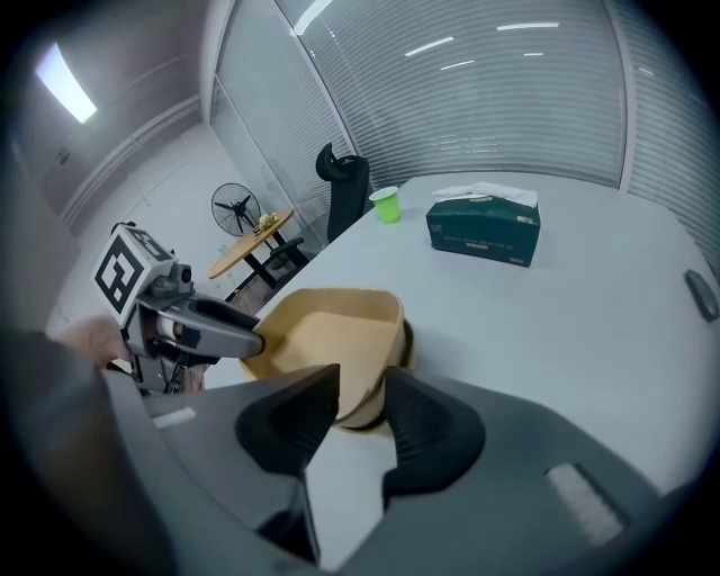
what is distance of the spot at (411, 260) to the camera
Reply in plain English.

Approximately 28.9 cm.

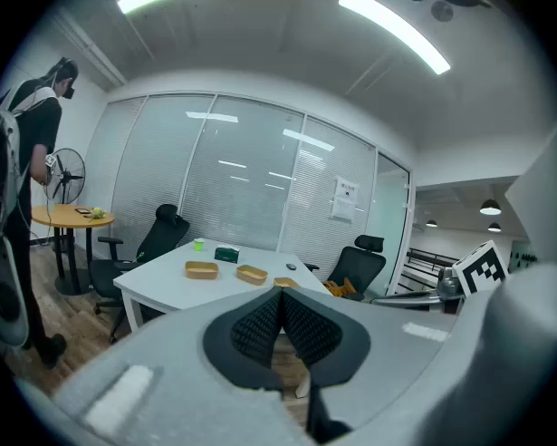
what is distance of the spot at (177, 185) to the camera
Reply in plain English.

Approximately 121.2 cm.

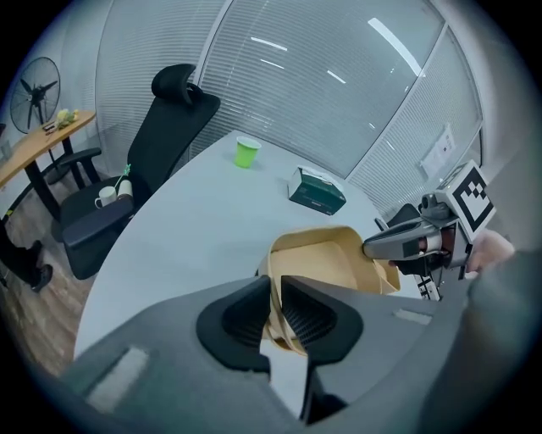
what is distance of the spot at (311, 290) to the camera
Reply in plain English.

Approximately 7.9 cm.

